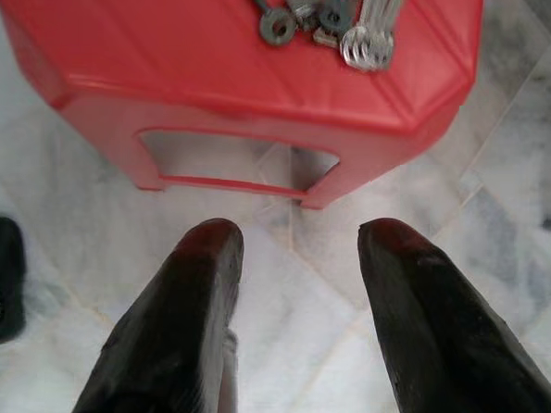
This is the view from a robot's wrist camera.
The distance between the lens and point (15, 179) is 602 millimeters.
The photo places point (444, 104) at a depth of 218 millimeters.
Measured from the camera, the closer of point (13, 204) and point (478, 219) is point (13, 204).
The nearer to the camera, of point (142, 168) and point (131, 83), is point (131, 83).
